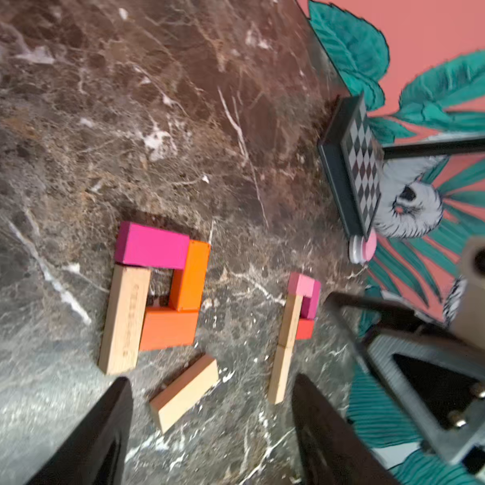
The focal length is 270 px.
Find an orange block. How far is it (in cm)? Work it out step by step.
Pixel: (188, 285)
Opposite edges: (173, 273), (205, 278)
Apparent span = √((205 - 173)² + (278 - 273)²) = 32 px
Actual span ≈ 3.1 cm
Distance from the camera = focal length · actual span / apparent span = 270 · 3.1 / 32 = 26.2 cm
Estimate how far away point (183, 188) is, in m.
0.252
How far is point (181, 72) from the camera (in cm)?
23.8
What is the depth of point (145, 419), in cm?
24.6
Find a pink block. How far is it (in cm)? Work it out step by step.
Pixel: (147, 246)
Opposite edges: (116, 241), (187, 255)
Apparent span = √((187 - 116)² + (255 - 241)²) = 72 px
Actual span ≈ 6.1 cm
Distance from the camera = focal length · actual span / apparent span = 270 · 6.1 / 72 = 22.9 cm
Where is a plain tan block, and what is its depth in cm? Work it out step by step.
Pixel: (174, 401)
Opposite edges: (154, 419), (216, 362)
Apparent span = √((216 - 154)² + (419 - 362)²) = 84 px
Actual span ≈ 7.6 cm
Distance from the camera = focal length · actual span / apparent span = 270 · 7.6 / 84 = 24.4 cm
